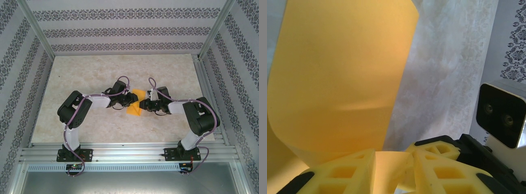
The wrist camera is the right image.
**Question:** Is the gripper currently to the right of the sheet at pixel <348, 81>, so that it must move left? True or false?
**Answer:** true

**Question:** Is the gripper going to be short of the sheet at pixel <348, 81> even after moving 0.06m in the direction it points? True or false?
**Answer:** false

